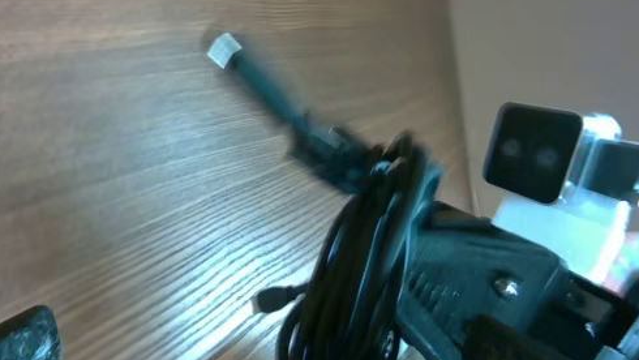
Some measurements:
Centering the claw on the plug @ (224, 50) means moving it three centimetres to the left and two centimetres up.
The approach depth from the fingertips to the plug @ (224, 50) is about twenty-nine centimetres.
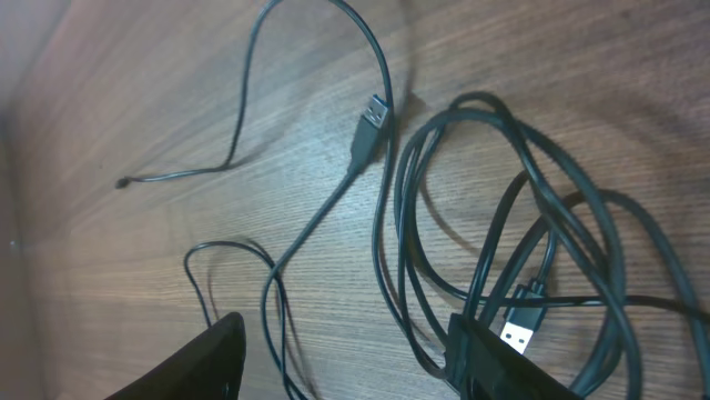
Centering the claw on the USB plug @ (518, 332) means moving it seven centimetres to the right and five centimetres down.
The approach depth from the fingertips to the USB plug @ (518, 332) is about five centimetres.
